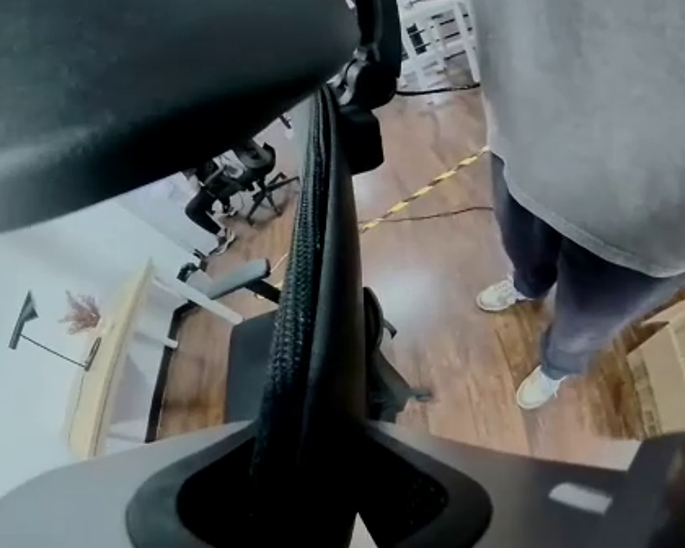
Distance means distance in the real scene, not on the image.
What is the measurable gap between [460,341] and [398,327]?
0.261 metres

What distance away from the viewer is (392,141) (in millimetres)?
1874

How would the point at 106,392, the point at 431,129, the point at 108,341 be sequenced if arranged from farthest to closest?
the point at 431,129 > the point at 108,341 > the point at 106,392

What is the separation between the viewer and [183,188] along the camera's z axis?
197.8cm

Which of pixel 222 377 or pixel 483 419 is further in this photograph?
pixel 222 377

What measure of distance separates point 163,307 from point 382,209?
203.8cm

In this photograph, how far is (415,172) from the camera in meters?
1.541

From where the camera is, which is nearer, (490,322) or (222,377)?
(490,322)

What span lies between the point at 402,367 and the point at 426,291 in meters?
0.352

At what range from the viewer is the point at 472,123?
5.166 ft

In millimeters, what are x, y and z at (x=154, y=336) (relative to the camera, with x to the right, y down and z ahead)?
(-1593, 507, 1672)

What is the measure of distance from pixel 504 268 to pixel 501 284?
124 mm

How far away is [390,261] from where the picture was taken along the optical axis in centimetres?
125.2

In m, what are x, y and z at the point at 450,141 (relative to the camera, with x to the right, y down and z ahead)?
(0.743, -0.900, 1.561)

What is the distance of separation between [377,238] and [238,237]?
1486 millimetres

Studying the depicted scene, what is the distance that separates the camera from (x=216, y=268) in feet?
7.090

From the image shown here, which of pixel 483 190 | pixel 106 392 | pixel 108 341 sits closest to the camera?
pixel 106 392

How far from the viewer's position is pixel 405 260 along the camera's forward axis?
121.6 cm

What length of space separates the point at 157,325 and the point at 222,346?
0.823m

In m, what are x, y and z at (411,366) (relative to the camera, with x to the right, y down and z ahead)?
(0.280, 0.356, 0.924)

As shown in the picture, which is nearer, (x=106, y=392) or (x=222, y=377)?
(x=106, y=392)

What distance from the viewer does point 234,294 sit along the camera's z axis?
180.8cm

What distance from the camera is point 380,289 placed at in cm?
119.0
